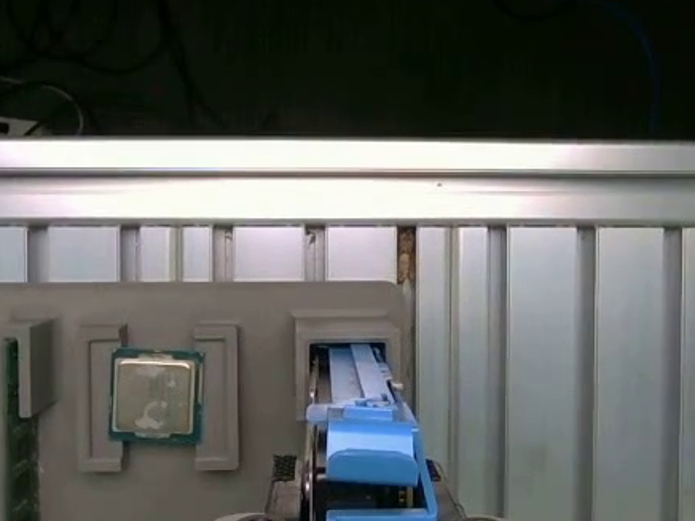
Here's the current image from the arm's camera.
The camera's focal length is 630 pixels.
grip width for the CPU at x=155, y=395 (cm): 3.6
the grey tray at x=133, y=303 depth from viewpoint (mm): 262
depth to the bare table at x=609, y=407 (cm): 28.0
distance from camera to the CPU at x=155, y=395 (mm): 252
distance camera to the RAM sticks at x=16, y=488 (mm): 243
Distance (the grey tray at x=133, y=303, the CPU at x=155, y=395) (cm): 3.9
